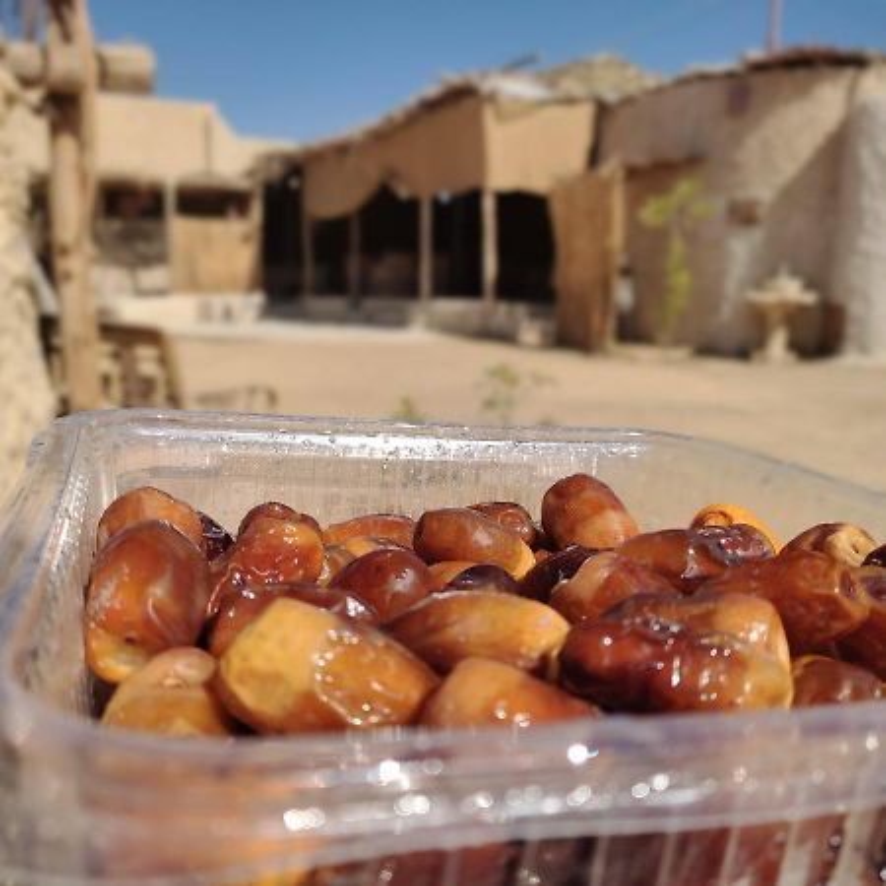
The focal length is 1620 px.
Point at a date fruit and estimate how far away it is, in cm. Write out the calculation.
Position in the image: (319, 674)
Edge pixels: (219, 664), (436, 686)
Apparent span = √((436 − 219)² + (686 − 664)²) = 218 px
True span ≈ 3.4 cm
Depth = focal length × true span ÷ apparent span = 1620 × 3.4 ÷ 218 = 25.3 cm
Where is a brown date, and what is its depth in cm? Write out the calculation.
Position in the image: (668, 668)
Edge pixels: (560, 656), (790, 682)
Apparent span = √((790 − 560)² + (682 − 656)²) = 231 px
True span ≈ 3.6 cm
Depth = focal length × true span ÷ apparent span = 1620 × 3.6 ÷ 231 = 25.2 cm
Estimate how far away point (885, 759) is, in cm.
24.9
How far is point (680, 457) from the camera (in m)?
0.283
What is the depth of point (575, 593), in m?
0.260
